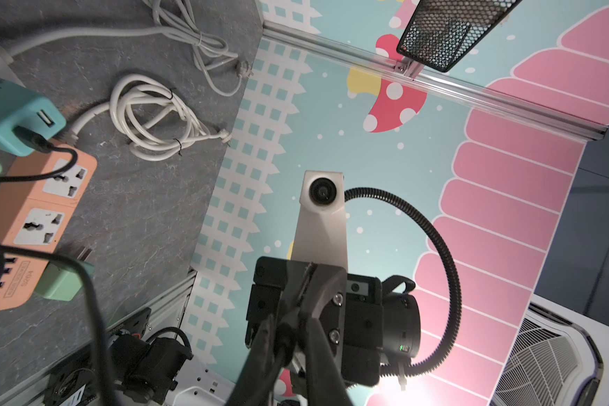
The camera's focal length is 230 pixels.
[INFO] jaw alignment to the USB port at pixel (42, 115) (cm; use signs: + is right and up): (-17.6, 6.5)
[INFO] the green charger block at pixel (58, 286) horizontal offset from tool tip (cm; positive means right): -26.8
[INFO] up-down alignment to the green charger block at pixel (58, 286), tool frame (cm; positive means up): -11.6
